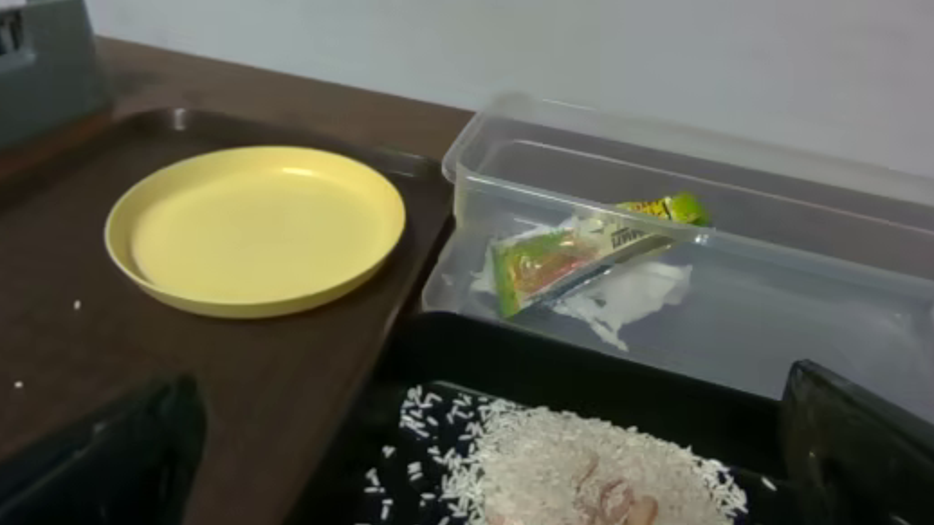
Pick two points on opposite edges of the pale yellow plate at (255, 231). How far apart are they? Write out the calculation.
True span ~ 18.1 cm
Edge pixels: (105, 231), (401, 231)
Span in the image = 401 - 105 = 296 px
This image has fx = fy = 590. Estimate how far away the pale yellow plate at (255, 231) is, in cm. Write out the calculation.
Distance from the camera = focal length * true span / span in the image = 590 * 18.1 / 296 = 36.1 cm
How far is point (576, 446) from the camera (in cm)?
27.6
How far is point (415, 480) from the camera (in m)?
0.253
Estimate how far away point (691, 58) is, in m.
0.543
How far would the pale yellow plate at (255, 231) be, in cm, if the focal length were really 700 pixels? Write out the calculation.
Distance from the camera = focal length * true span / span in the image = 700 * 18.1 / 296 = 42.8 cm
